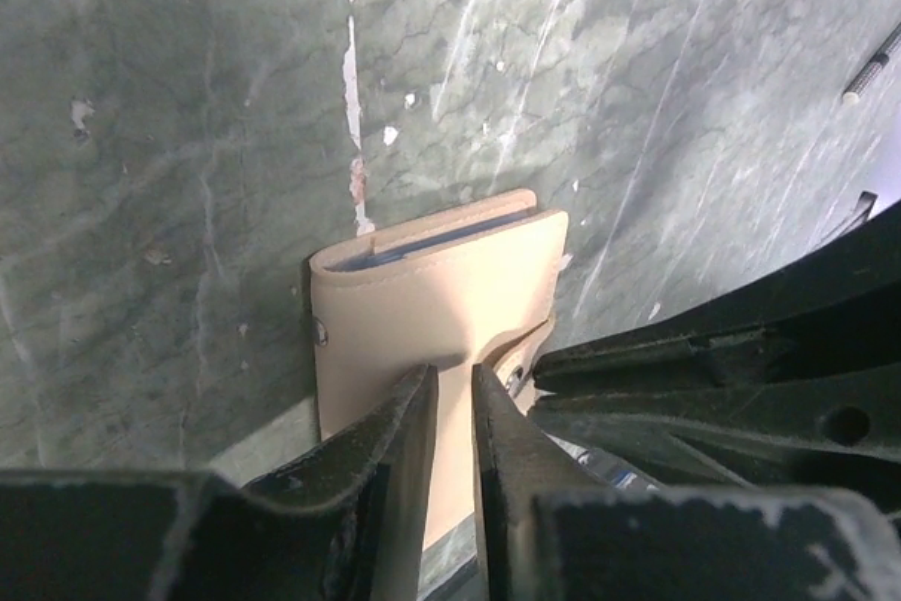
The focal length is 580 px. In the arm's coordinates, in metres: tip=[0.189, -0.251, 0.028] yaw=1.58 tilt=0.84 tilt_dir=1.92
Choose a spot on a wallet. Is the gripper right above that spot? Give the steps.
Wallet: at (448, 289)
Going straight down, the gripper lands at: (453, 363)
Gap right in the picture ~ 0.000 m
Gap up in the picture ~ 0.022 m
Picture right, in the arm's axes = (cos(yaw), sin(yaw)) = (cos(1.58), sin(1.58)) = (-0.009, 1.000)
Picture up, in the arm's axes = (-sin(yaw), cos(yaw)) = (-1.000, -0.009)
Move = gap right * picture right + gap up * picture up = 0.000 * (-0.009, 1.000) + 0.022 * (-1.000, -0.009) = (-0.022, 0.000) m
Target = tip + move = (0.189, -0.251) + (-0.022, 0.000) = (0.167, -0.251) m
Length of the move = sqrt((-0.022)**2 + 0.000**2) = 0.022 m
Lined up (within 0.02 m)? 0.022 >= 0.02, so no
